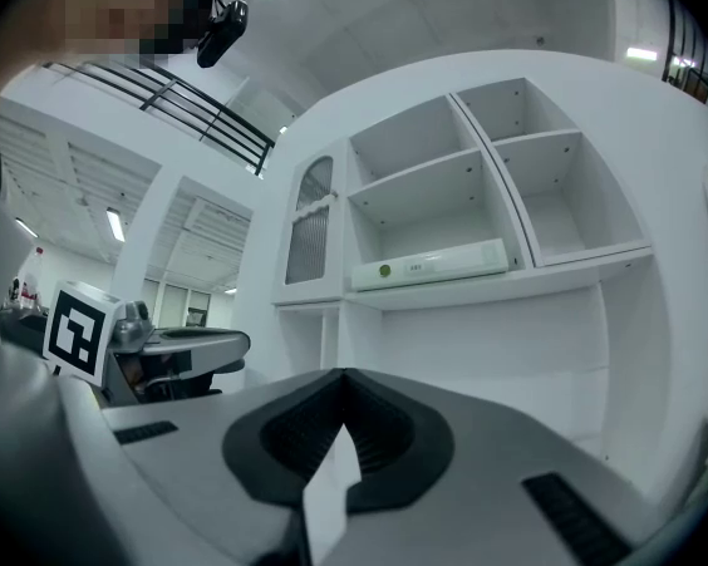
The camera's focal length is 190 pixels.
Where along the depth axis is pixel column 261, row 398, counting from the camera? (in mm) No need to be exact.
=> About 70mm
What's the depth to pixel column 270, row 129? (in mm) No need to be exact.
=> About 2977mm
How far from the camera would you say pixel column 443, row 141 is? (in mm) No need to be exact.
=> About 602mm
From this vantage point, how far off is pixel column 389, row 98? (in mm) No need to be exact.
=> About 969mm
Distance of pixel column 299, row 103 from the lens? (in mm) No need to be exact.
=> About 2498mm
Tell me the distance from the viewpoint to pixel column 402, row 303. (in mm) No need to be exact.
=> About 511mm
